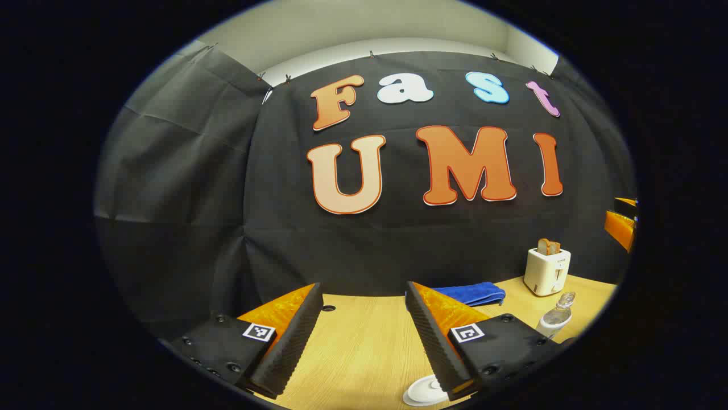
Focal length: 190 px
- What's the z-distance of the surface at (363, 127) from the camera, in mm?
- 666 millimetres.
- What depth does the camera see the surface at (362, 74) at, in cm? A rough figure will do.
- 68 centimetres.
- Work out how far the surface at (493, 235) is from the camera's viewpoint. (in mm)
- 548 millimetres.
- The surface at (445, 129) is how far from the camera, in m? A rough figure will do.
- 0.58 metres.
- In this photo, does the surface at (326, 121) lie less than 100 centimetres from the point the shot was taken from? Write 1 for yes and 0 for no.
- 1
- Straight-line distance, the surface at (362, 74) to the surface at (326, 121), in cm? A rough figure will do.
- 38 centimetres.
